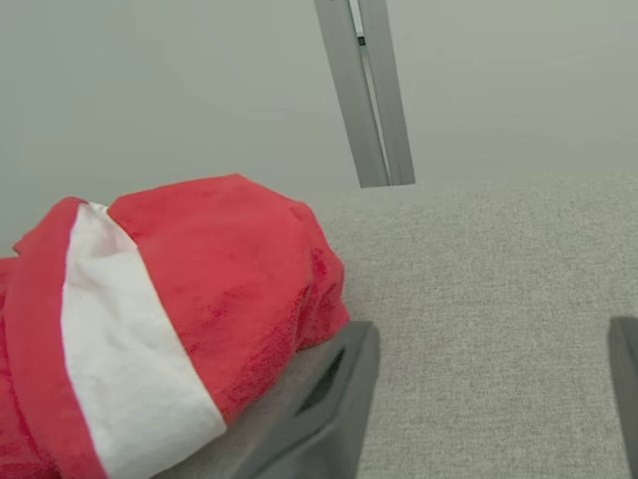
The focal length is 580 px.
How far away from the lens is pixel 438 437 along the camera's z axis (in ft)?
0.697

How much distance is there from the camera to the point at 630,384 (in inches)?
3.20

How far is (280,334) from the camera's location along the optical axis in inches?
8.68

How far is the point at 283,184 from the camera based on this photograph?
0.805 metres

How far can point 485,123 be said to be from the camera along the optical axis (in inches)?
27.42

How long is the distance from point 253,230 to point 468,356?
0.105 m

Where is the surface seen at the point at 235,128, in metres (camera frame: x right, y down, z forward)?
(-0.097, -0.138, 0.787)

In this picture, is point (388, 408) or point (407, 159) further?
point (407, 159)

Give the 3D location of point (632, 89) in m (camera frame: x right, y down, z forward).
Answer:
(0.362, -0.180, 0.626)

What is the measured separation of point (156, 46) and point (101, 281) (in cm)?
57.6

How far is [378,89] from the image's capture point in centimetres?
71.4

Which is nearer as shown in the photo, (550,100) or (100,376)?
(100,376)

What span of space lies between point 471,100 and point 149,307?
554 millimetres

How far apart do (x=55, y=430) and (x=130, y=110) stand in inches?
25.98

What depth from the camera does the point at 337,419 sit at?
0.086m

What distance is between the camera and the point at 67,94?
824 mm

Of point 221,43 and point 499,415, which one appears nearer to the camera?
point 499,415
